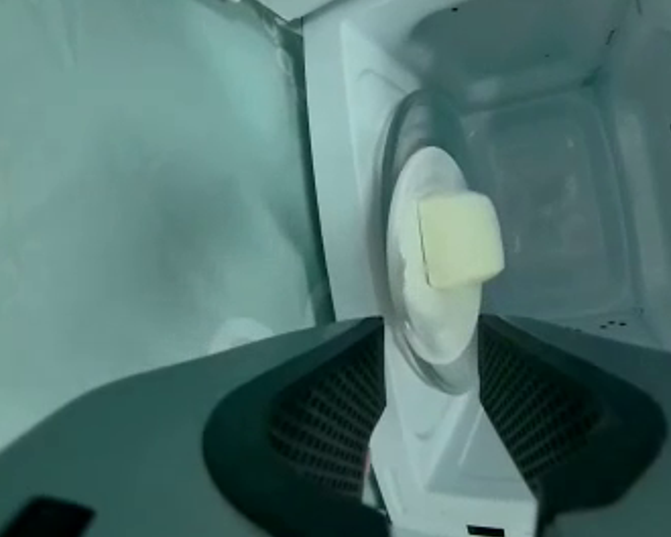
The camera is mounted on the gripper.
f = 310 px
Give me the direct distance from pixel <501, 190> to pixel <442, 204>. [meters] About 0.235m.
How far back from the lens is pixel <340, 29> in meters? Approximately 0.140m.
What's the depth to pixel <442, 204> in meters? It's roughly 0.160m from the lens.
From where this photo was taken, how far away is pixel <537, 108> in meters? Estimated at 0.271m.
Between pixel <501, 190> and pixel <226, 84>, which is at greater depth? Pixel <501, 190> is more distant.
